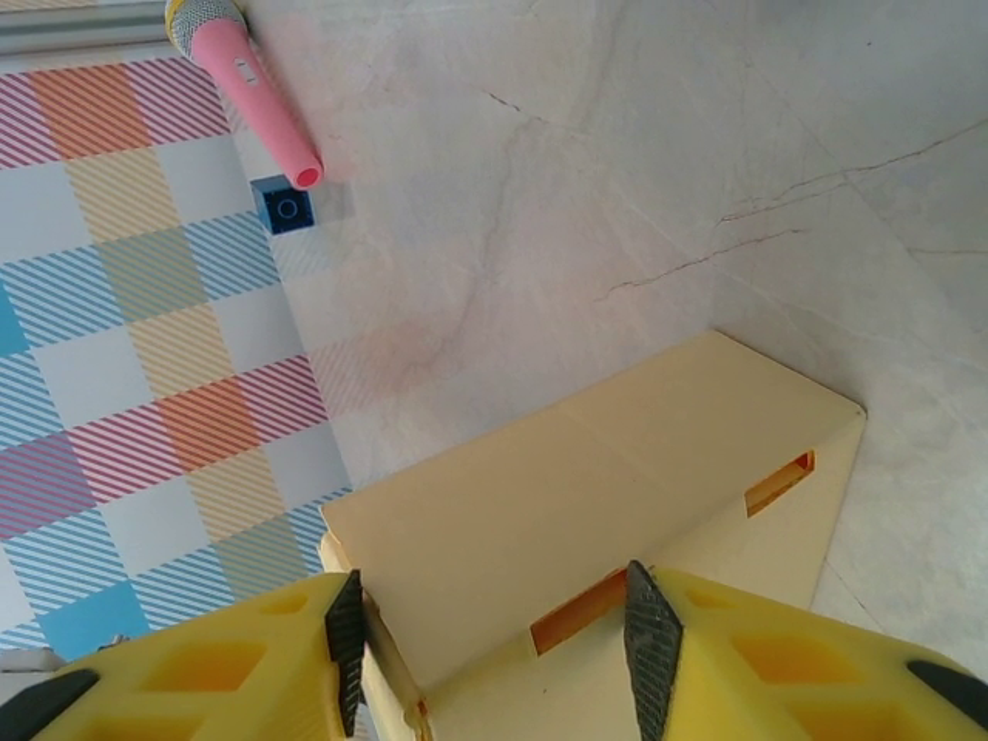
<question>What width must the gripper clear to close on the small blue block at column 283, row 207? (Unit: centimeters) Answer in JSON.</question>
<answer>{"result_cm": 4}</answer>
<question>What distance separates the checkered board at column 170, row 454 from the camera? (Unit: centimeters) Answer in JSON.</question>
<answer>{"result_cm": 67}</answer>
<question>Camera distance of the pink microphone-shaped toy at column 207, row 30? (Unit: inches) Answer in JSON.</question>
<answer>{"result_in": 16}</answer>
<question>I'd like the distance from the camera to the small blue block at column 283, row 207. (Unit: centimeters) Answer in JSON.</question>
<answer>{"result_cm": 43}</answer>
